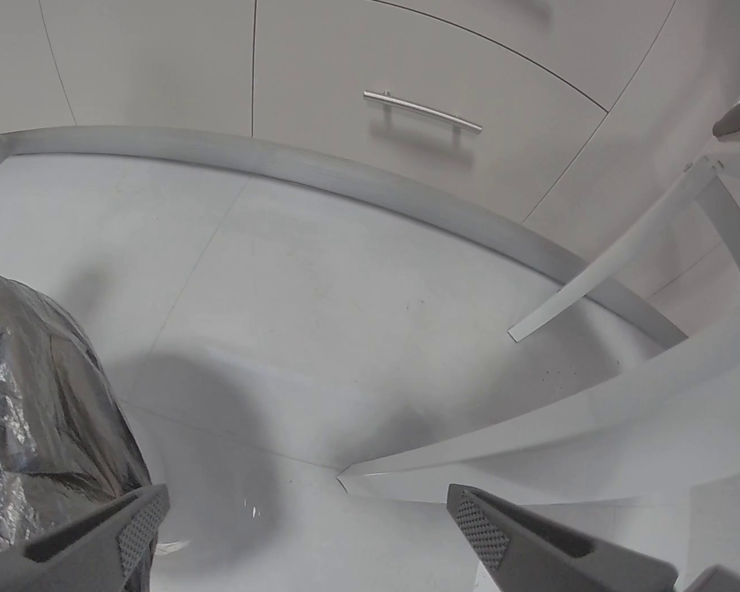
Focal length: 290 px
What's the camera's distance to the spot at (253, 150) in cm?
49.1 centimeters
Can you tell if the spot at (520, 406) is more than 25 centimeters away from the camera? Return a boolean.
true
How far away from the viewer does the spot at (318, 105) sit in cm?
38.1 centimeters
Next, the distance between the spot at (318, 105) and the spot at (352, 88). Measure in cm.
5.4 centimeters
Range to the spot at (226, 350) in cm?
33.3 centimeters
Give the 3D distance separating the spot at (520, 406) and the spot at (242, 228). Measure in cm.
52.0 centimeters
How far away does the spot at (352, 88) sit from the point where this was shot in cm?
35.9 centimeters
